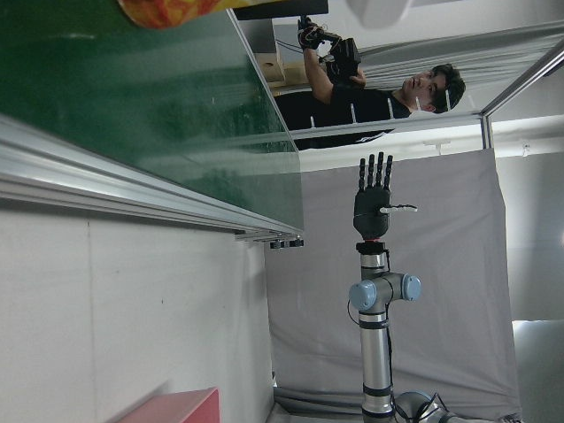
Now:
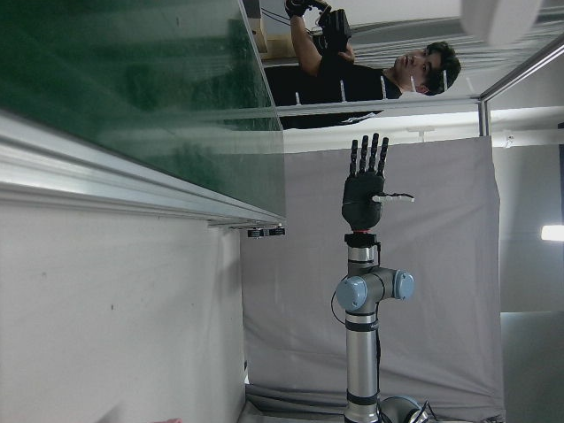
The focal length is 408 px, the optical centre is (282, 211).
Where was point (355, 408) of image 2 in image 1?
[371, 399]
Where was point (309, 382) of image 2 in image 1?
[332, 384]
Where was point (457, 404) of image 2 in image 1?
[474, 403]
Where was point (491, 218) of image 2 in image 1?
[498, 224]
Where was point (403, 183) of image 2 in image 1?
[413, 195]
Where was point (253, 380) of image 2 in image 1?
[281, 384]
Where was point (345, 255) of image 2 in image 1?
[359, 262]
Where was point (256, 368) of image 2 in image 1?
[283, 372]
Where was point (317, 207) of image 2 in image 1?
[334, 220]
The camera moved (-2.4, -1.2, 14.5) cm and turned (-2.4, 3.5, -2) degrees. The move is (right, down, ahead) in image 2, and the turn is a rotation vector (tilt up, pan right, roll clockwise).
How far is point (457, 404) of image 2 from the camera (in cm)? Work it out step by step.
Same point in image 1: (474, 403)
Lens distortion: small
Without the rotation = (474, 403) rotated by (2.4, -3.5, 2) degrees = (435, 384)
Parallax in x = 435 - 457 = -22 px
Pixels from centre = 435 - 282 = 153 px
Depth = (focal length * move right - pixels from centre * move ahead) / parallax = (408 * (-2.4) - 153 * 14.5) / (-22) = (-979.2 - 2218.5) / (-22) = -3197.7 / (-22) = 145.3 cm
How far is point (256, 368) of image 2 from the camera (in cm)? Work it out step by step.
Same point in image 1: (283, 372)
Lens distortion: small
Without the rotation = (283, 372) rotated by (2.4, -3.5, 2) degrees = (253, 352)
Parallax in y = 352 - 368 = -16 px
Pixels from centre = 352 - 211 = 141 px
Depth = (focal length * move down - pixels from centre * move ahead) / parallax = (408 * (-1.2) - 141 * 14.5) / (-16) = (-489.6 - 2044.5) / (-16) = -2534.1 / (-16) = 158.4 cm
